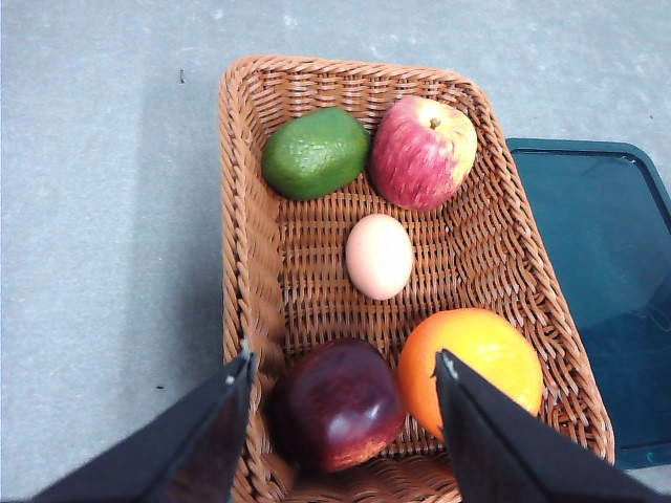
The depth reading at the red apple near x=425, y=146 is 30.4 cm.
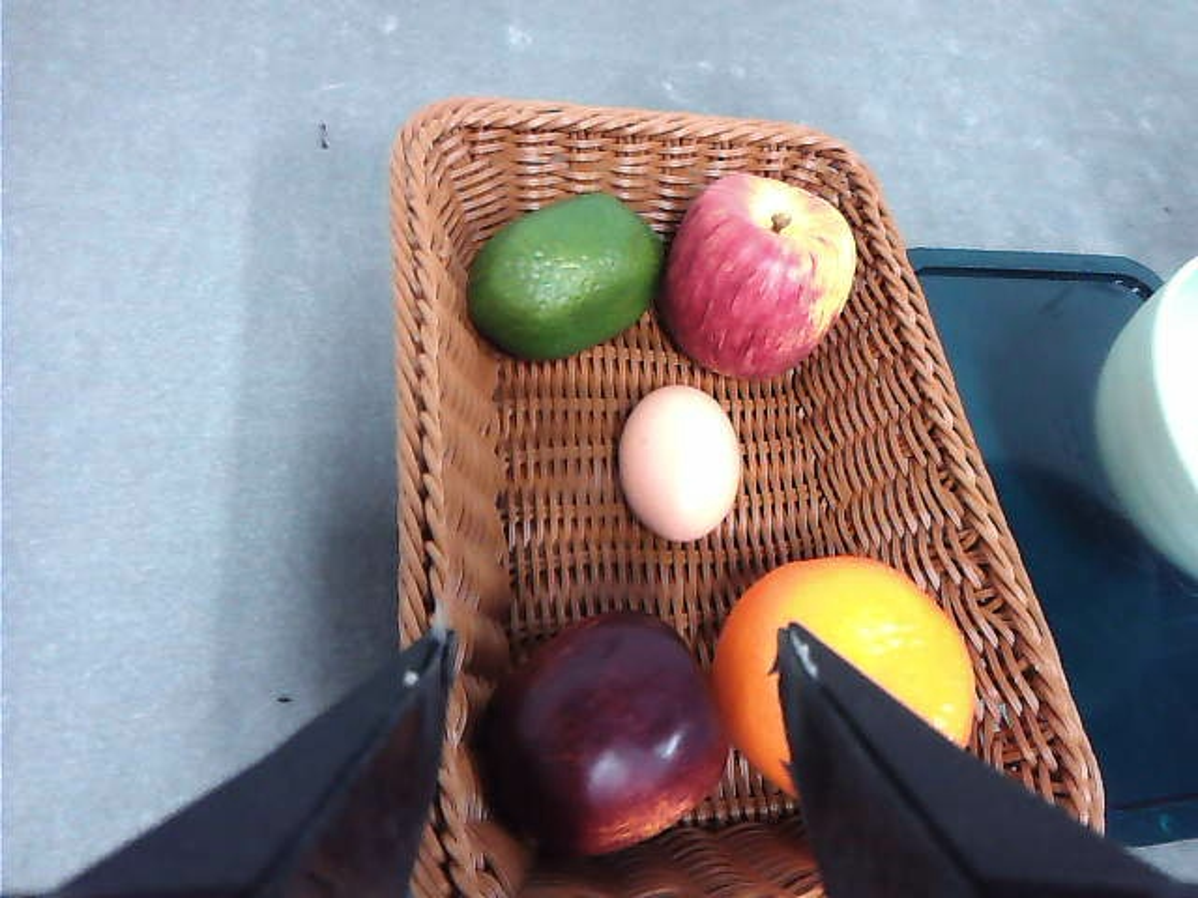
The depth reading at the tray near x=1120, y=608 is 35.4 cm.
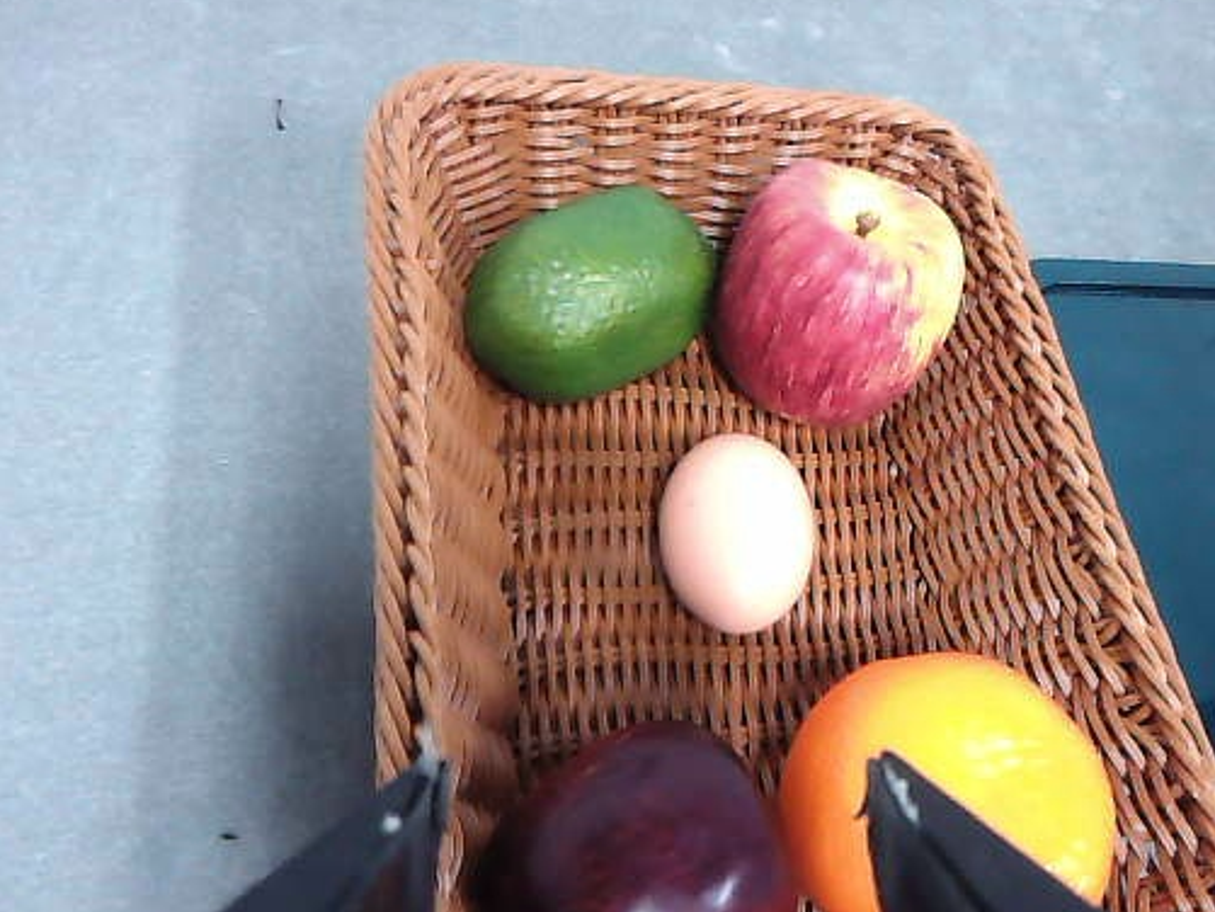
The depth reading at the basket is 30.7 cm.
